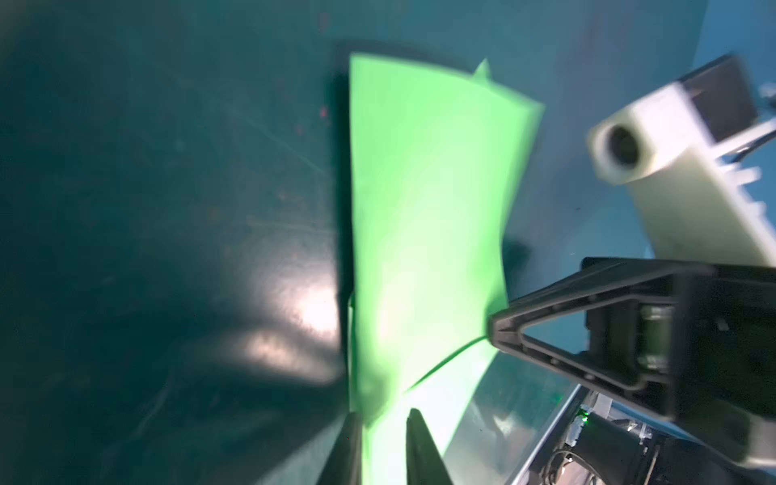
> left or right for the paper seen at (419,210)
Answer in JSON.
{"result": "right"}
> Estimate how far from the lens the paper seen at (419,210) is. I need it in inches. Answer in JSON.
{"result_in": 3.8}
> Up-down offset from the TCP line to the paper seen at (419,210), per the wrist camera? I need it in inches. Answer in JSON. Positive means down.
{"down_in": -2.3}
